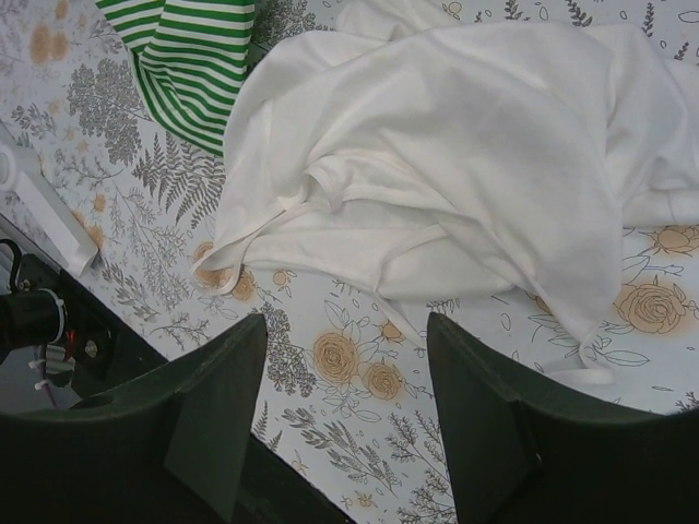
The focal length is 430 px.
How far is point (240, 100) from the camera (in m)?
0.31
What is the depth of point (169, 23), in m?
0.30
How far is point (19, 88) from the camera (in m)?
0.53
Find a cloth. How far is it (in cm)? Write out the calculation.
Location: (448, 161)
Opposite edges: (440, 298), (473, 25)
Apparent span = √((473 − 440)² + (298 − 25)²) = 275 px
Actual span ≈ 15.6 cm
Distance = focal length × actual span ÷ apparent span = 430 × 15.6 ÷ 275 = 24.4 cm
